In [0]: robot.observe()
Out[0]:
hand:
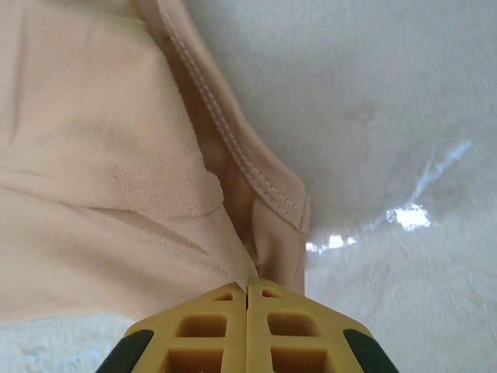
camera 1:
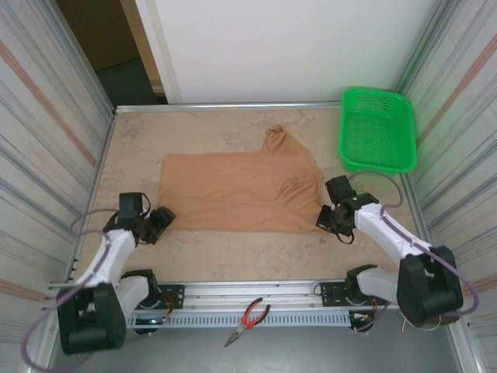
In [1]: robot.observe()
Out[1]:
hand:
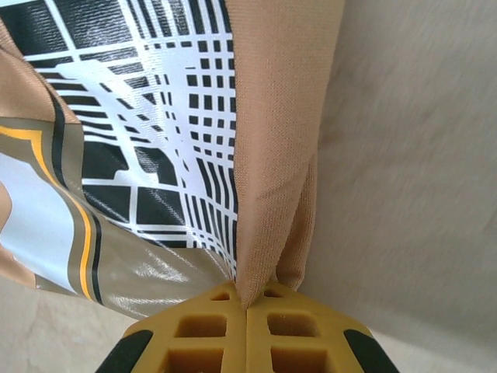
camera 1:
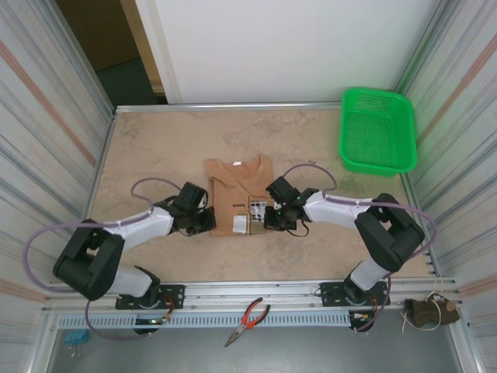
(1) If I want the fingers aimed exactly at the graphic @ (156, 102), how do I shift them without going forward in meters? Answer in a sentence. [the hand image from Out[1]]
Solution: Move the gripper 0.028 m left and 0.053 m up.
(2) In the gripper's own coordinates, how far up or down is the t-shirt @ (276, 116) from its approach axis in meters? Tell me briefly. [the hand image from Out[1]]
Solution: Should be 0.056 m up.
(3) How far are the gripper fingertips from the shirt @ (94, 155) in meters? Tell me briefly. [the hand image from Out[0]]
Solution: About 0.075 m.
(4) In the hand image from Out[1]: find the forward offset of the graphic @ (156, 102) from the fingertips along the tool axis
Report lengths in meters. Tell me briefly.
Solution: 0.024 m.
